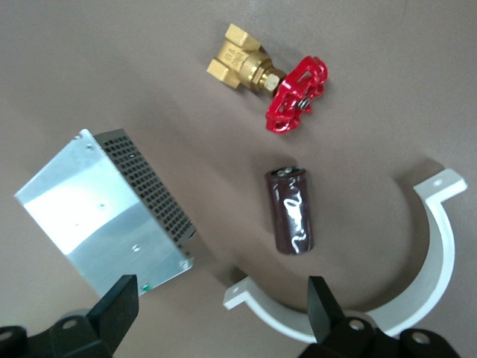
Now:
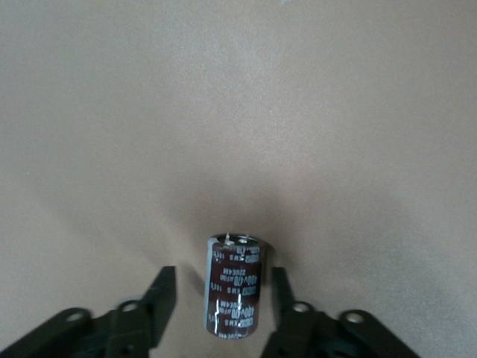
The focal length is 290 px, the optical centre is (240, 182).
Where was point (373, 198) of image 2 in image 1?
out of view
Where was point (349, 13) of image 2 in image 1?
out of view
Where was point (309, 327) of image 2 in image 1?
on the gripper
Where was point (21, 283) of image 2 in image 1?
out of view
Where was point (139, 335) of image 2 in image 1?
on the gripper
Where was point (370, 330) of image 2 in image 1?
on the gripper
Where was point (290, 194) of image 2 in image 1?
out of view
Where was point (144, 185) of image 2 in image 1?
out of view
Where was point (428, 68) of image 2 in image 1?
out of view
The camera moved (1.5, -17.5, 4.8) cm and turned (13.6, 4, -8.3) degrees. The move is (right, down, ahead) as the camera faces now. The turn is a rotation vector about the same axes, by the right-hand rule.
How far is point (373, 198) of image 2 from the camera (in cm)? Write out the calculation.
Same point in image 1: out of view, so can't triangulate
Estimated depth ≈ 15.2 cm
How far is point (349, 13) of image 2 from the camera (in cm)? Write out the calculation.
Same point in image 1: out of view, so can't triangulate
Estimated depth ≈ 14.9 cm
